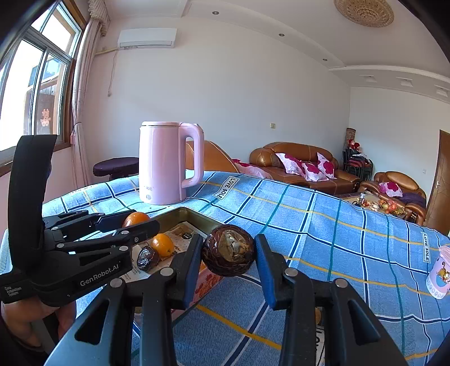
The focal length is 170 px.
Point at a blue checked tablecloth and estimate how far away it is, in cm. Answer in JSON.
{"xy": [323, 225], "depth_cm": 33.6}
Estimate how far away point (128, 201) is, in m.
0.417
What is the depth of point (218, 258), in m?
0.104
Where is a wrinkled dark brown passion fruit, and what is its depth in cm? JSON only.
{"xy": [228, 250], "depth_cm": 10.5}
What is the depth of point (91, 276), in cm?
7.4
